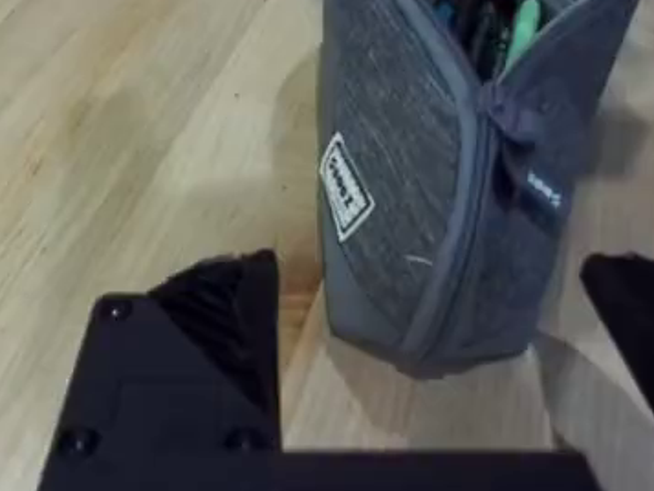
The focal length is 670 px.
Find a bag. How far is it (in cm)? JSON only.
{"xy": [455, 152], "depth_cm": 20.2}
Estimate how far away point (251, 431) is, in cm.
11.8
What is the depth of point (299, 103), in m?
0.334
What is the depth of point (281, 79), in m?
0.345
